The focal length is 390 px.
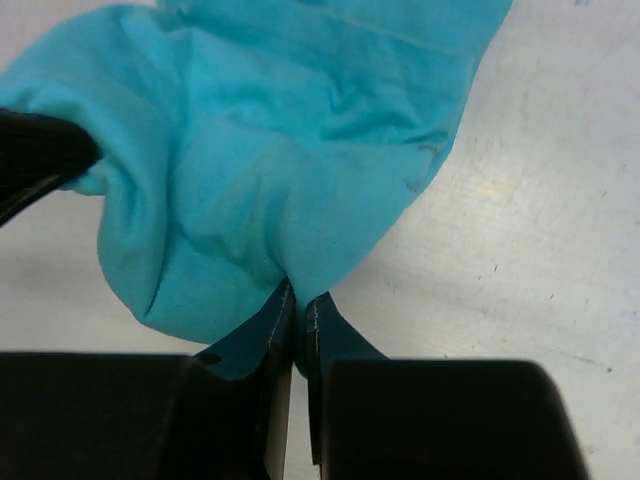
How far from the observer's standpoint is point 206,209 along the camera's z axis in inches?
6.04

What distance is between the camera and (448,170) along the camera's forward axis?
221 mm

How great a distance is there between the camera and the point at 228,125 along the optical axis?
17.7cm

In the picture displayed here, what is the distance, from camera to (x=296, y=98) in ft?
0.642

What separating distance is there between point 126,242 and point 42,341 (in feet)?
0.589

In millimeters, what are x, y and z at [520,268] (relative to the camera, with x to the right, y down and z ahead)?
(113, 13, 220)

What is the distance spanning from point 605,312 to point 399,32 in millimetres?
190

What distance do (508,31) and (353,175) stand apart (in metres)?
0.128

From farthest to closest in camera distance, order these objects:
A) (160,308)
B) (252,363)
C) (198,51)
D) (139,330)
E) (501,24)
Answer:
(139,330), (501,24), (198,51), (160,308), (252,363)

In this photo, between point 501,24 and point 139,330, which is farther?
point 139,330

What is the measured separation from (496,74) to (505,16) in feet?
0.102

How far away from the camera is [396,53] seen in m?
0.196

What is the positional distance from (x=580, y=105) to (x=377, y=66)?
0.114 metres

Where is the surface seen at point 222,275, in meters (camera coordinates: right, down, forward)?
(-0.038, 0.011, 0.151)

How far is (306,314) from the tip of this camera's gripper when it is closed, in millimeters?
37

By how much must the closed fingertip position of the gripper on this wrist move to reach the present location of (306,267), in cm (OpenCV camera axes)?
(0.1, -0.9, -1.2)

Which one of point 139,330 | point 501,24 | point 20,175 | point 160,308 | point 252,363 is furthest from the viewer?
point 139,330

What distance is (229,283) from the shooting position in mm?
151

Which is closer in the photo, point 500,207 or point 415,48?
point 415,48

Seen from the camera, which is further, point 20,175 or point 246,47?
point 246,47

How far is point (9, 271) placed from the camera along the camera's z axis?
0.258 metres

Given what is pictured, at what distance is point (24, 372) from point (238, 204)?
0.406 ft

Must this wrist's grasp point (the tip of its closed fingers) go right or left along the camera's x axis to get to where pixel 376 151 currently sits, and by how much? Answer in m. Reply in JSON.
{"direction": "right", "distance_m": 0.033}

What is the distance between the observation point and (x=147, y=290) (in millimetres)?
145

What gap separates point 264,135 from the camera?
177 mm

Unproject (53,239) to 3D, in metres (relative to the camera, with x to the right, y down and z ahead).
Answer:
(-0.174, -0.004, 0.253)

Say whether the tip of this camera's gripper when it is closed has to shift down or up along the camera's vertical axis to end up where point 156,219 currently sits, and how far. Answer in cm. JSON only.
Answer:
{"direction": "up", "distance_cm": 2.6}
